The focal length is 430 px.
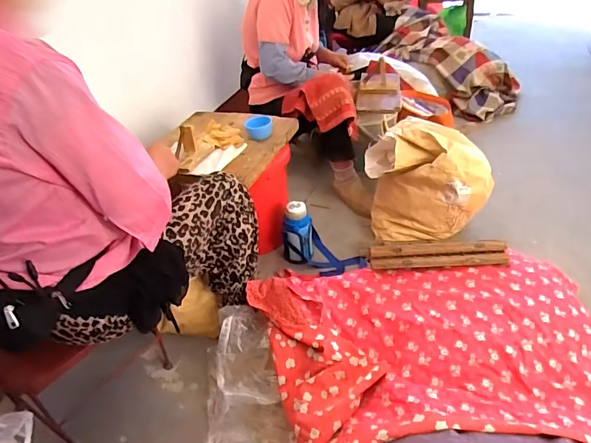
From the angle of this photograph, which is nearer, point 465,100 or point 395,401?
point 395,401

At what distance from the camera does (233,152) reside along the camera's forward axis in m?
1.215

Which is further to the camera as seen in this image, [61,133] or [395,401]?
[395,401]

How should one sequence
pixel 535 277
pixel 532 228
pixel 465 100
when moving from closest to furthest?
pixel 535 277, pixel 532 228, pixel 465 100

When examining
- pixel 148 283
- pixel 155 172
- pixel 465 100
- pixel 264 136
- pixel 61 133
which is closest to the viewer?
pixel 61 133

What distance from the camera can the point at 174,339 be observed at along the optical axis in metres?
1.144

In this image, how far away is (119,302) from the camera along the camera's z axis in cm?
80.0

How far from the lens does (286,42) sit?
1.577 m

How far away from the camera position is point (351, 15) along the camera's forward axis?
2.622 meters

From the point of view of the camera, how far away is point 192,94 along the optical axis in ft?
6.935

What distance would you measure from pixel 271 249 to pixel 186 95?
1082 millimetres

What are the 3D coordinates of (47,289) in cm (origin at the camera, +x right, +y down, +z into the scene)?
(-41.5, 11.4, 71.9)

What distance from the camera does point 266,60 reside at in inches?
61.94

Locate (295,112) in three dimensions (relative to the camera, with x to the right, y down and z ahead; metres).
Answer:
(0.001, -0.396, 1.557)

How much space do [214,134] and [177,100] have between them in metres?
0.924

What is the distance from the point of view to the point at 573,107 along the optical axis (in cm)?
221.8

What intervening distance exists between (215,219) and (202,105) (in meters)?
1.370

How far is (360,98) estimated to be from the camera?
1.688 metres

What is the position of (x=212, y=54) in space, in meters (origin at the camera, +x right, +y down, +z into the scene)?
(-0.404, -0.811, 2.085)

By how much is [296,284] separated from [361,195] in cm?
68.3

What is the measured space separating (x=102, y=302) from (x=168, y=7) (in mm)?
1589

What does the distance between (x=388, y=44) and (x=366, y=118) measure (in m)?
1.078

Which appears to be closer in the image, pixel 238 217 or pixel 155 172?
pixel 155 172
